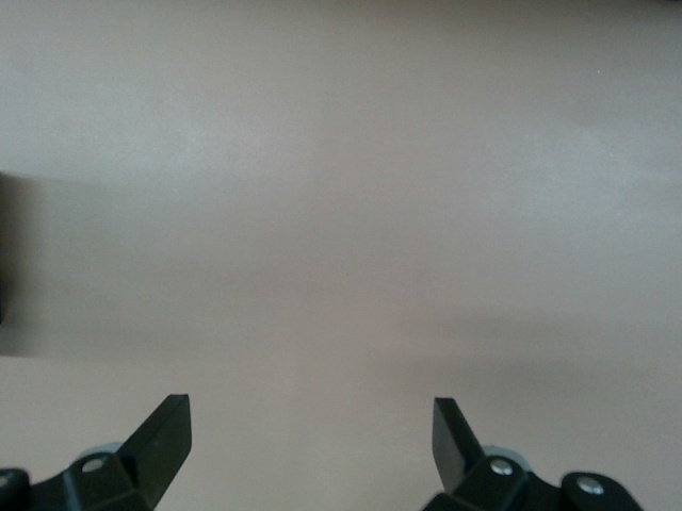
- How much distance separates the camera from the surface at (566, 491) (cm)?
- 9.7 cm
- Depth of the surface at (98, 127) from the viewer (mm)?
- 547 mm
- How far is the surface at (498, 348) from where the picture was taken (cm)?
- 58.0 cm
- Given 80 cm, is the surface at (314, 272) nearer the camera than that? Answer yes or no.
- yes
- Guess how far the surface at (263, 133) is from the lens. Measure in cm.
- 54.8 cm
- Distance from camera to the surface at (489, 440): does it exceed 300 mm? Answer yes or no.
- yes
